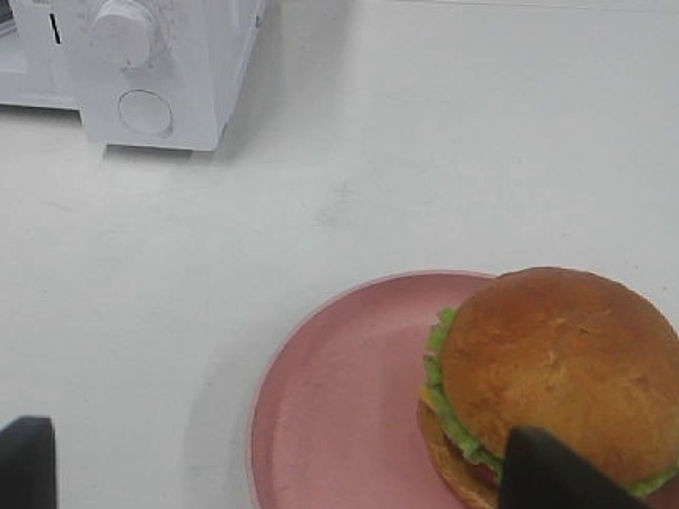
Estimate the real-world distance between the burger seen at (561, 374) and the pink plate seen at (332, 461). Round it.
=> 5 inches
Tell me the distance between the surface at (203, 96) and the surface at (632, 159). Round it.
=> 12 inches
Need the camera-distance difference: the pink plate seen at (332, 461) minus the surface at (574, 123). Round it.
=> -8 inches
